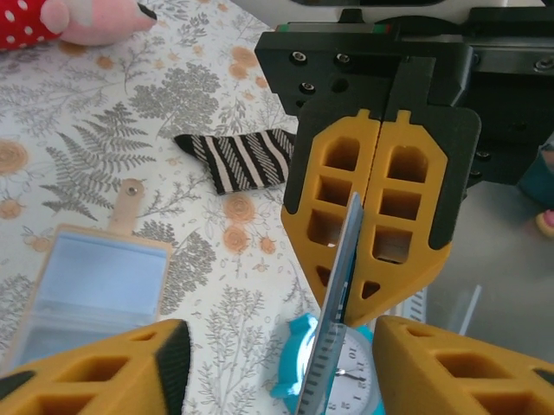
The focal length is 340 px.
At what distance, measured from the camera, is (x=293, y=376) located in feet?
1.00

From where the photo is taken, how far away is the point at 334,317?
96 mm

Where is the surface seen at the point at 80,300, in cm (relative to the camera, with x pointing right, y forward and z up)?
(-16.3, 28.5, -7.8)

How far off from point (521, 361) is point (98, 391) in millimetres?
78

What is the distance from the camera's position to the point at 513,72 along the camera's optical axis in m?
0.10

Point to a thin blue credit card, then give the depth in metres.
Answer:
(339, 320), 0.101 metres

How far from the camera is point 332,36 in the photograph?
0.11 m

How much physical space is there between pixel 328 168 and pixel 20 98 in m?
0.39

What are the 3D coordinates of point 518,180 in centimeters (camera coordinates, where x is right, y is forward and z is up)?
(9.9, 13.7, 1.1)

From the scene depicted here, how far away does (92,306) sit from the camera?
286 mm

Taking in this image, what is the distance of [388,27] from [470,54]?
2.7 centimetres

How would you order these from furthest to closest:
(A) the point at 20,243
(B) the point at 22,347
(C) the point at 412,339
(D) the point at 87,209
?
(D) the point at 87,209
(A) the point at 20,243
(B) the point at 22,347
(C) the point at 412,339

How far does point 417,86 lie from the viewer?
9.9cm

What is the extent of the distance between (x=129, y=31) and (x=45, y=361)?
44.7 cm

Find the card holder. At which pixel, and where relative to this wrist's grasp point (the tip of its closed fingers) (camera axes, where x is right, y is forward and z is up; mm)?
(91,290), offset (-159, 198, -36)

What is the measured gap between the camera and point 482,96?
11.5 centimetres

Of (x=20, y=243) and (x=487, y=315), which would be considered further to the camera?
(x=487, y=315)

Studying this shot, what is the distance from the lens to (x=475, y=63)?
0.11 m
